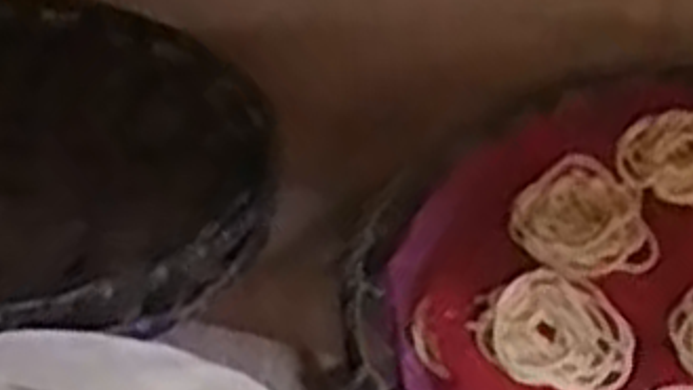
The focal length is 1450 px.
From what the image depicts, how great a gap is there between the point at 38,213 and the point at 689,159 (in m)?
0.348

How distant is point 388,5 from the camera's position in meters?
1.067

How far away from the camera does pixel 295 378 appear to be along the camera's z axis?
707mm

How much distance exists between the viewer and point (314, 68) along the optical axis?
1086 mm

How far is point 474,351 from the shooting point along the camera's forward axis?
2.249 feet

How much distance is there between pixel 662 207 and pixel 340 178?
35.1 centimetres

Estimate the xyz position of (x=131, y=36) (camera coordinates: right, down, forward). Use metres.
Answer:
(-0.132, -0.097, 0.883)

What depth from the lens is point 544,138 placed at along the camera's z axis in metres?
0.803

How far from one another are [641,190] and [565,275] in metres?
0.082

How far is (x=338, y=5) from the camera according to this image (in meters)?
1.076

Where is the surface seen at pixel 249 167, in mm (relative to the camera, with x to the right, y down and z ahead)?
(-53, -15, 787)

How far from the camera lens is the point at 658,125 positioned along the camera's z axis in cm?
81.8

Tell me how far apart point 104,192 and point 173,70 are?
0.373 feet

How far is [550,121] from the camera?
817 mm

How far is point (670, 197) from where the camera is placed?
785mm

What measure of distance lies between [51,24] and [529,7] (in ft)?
1.144

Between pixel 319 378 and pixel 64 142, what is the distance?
215 mm

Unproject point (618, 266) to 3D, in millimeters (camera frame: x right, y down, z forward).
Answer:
(134, 35, 741)
